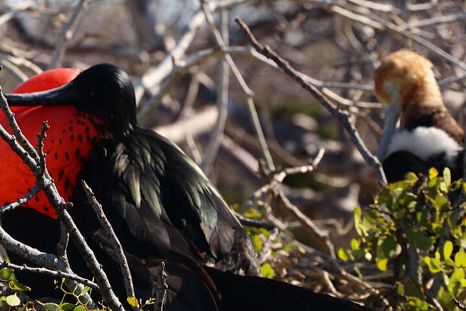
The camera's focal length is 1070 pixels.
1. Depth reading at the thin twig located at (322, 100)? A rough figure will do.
155 cm.
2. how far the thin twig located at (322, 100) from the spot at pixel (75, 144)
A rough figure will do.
36 cm.
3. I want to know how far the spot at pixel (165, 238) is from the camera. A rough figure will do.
136 cm.
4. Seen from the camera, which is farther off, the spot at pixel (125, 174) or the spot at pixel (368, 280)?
The spot at pixel (368, 280).
